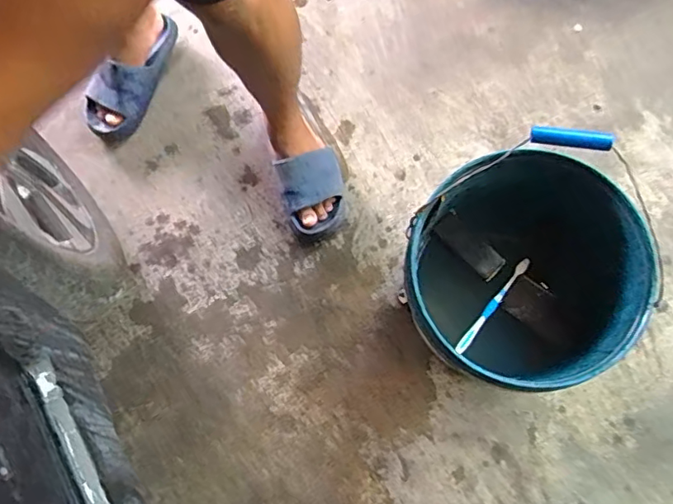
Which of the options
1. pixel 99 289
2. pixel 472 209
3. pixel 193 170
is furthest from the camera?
pixel 193 170

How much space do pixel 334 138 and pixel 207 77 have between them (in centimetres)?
30.9

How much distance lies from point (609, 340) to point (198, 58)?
0.969 meters

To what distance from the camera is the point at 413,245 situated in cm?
69.9

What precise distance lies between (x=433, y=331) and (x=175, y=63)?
849 millimetres

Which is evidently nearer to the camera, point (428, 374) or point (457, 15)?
point (428, 374)

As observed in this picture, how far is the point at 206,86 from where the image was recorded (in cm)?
115.5

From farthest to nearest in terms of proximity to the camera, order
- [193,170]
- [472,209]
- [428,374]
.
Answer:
[193,170] > [428,374] > [472,209]

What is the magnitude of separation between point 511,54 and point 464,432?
2.546ft

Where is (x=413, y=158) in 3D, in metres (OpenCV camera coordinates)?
(0.155, -0.186, 1.071)

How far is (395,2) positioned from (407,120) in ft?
0.972

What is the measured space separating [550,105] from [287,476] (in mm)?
891

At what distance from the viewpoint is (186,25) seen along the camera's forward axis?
1.197 meters

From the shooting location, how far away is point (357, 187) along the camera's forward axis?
106.6cm

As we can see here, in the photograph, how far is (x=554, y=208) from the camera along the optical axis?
79.5 centimetres

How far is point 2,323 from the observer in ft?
1.579

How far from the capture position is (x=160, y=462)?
0.955 m

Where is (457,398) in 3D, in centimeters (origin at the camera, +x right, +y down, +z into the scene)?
(21.6, 26.3, 95.0)

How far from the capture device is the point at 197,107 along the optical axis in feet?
3.762

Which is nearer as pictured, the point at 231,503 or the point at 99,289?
the point at 99,289

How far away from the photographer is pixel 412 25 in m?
1.198

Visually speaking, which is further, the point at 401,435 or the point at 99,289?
the point at 401,435

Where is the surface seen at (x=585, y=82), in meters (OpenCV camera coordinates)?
(0.521, -0.352, 1.107)
